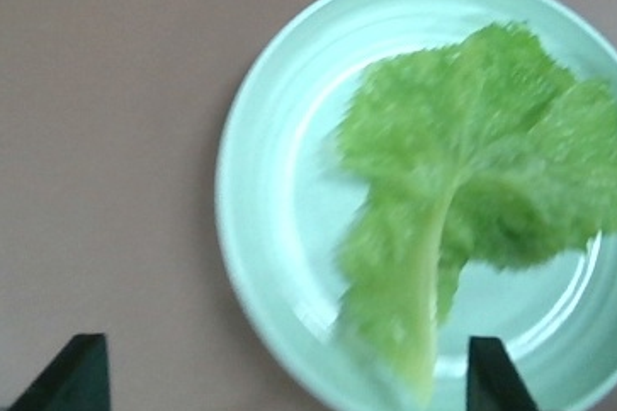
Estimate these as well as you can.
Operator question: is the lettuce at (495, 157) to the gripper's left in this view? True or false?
False

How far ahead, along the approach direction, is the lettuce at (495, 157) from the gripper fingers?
Close to 4.7 inches.

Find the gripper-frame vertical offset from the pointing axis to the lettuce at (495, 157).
It's 1.6 inches up.

